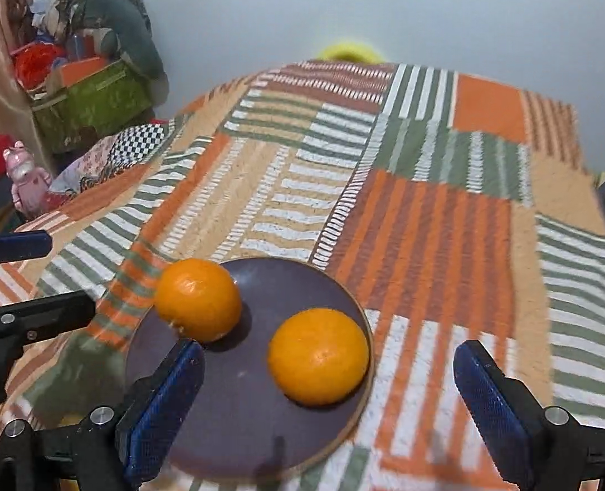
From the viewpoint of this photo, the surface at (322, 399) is 20 cm away.
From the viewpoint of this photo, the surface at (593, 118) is 88 cm away.
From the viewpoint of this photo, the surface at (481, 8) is 82 cm away.
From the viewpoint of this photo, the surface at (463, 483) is 16 cm away.
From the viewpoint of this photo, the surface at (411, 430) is 19 cm away.
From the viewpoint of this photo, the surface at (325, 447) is 18 cm away.
